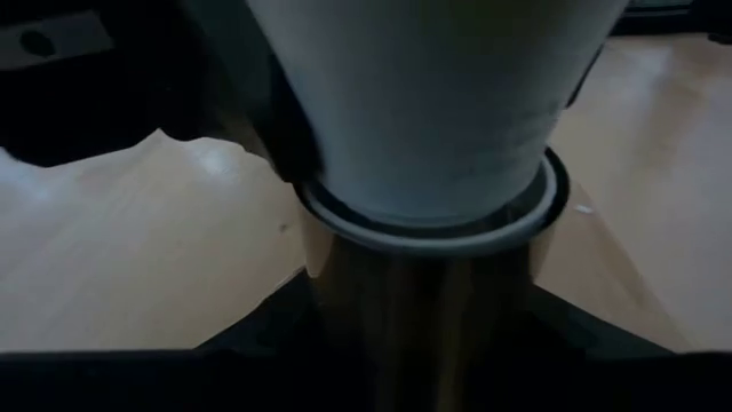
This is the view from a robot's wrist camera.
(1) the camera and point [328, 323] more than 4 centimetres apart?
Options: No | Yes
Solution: Yes
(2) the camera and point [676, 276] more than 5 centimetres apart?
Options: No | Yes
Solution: Yes
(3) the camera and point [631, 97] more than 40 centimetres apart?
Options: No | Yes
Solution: No
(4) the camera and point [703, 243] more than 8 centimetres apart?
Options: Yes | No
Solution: Yes
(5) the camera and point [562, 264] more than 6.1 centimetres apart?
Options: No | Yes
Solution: Yes
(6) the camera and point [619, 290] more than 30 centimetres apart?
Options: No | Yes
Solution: No
